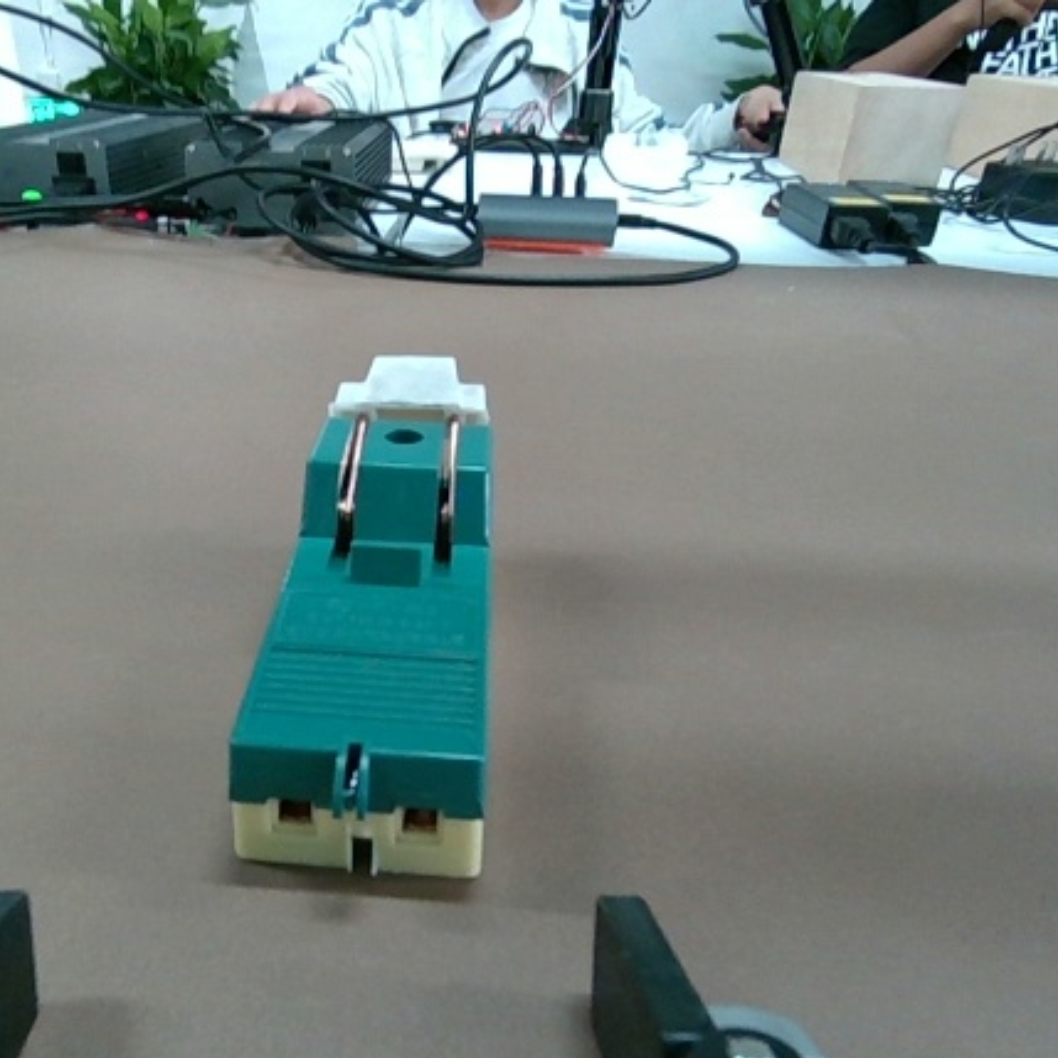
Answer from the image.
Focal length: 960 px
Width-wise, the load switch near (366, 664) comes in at 4 cm.
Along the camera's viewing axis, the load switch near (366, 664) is 18 cm out.
